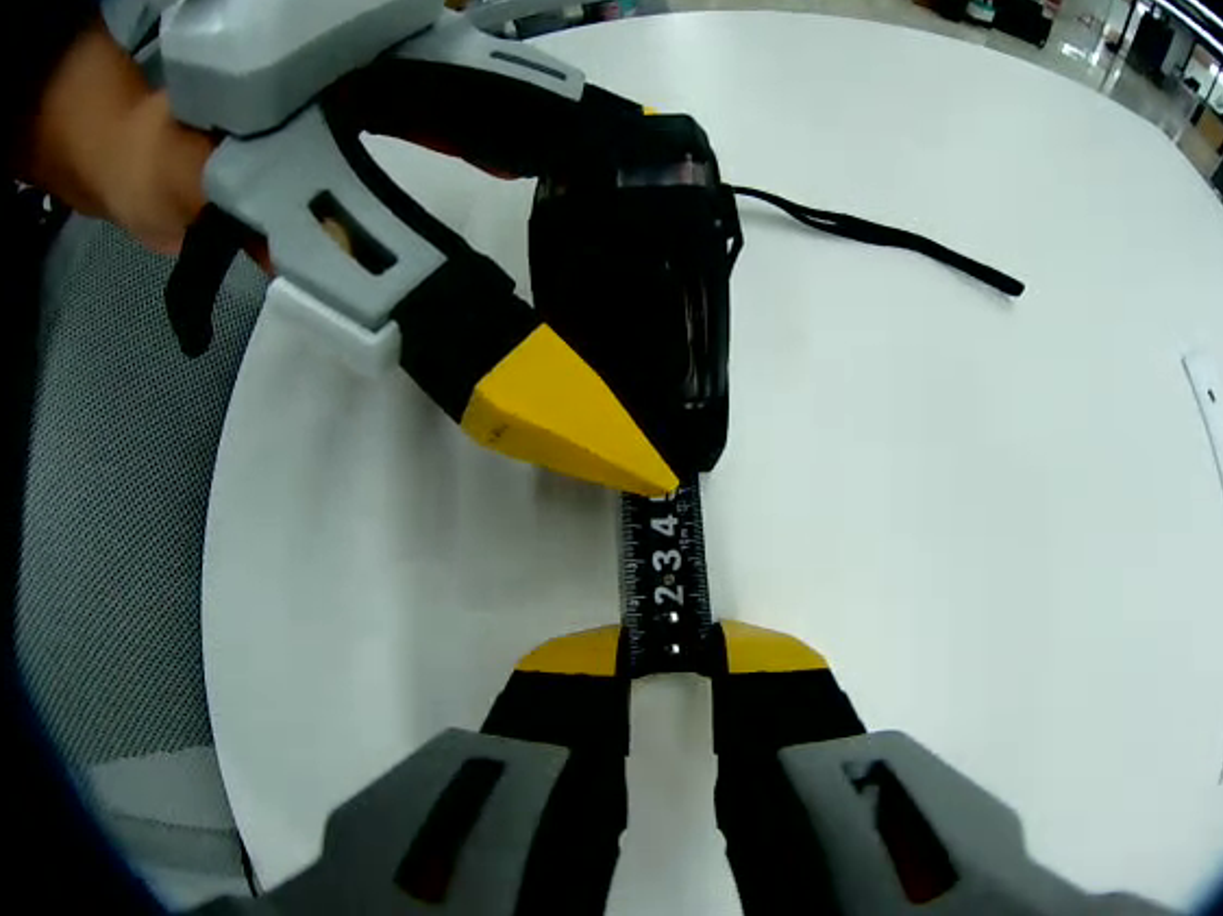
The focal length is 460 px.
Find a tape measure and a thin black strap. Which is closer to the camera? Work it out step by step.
Tape measure: at (666, 616), depth ~ 10.9 cm
Thin black strap: at (841, 225), depth ~ 17.8 cm
Compare the depths: 10.9 < 17.8
Closer: tape measure
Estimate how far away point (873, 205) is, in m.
0.189
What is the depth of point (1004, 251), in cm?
17.5
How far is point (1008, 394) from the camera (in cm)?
14.4
